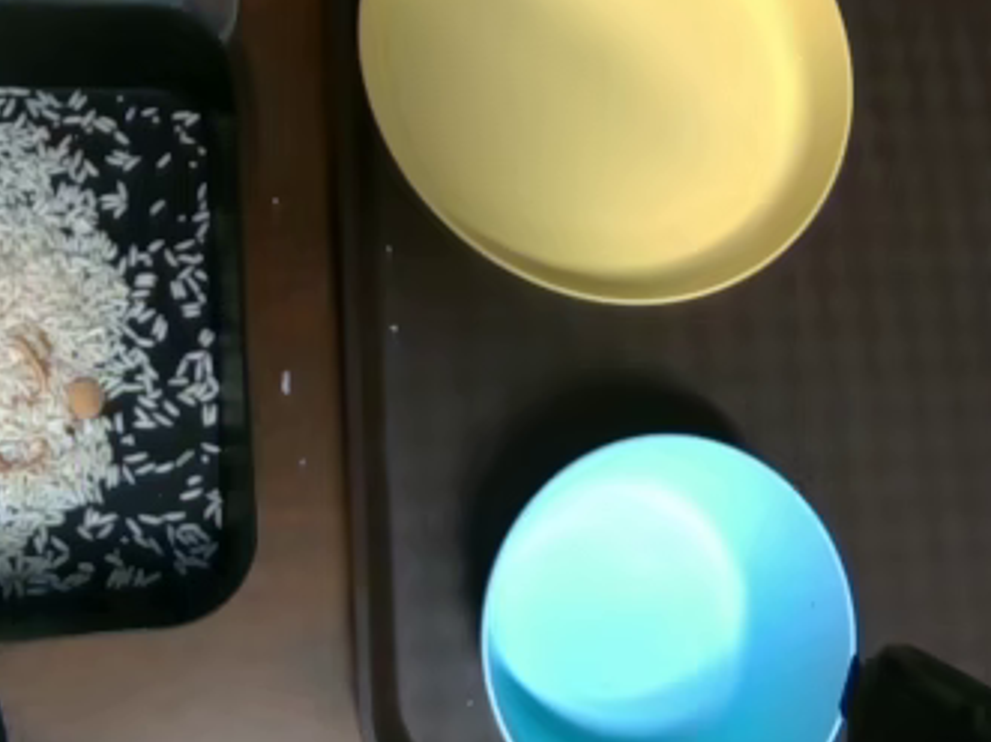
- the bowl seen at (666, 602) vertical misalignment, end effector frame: Down 0.15 metres.
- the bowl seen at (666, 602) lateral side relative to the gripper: Right.
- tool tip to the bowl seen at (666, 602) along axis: 0.19 metres.
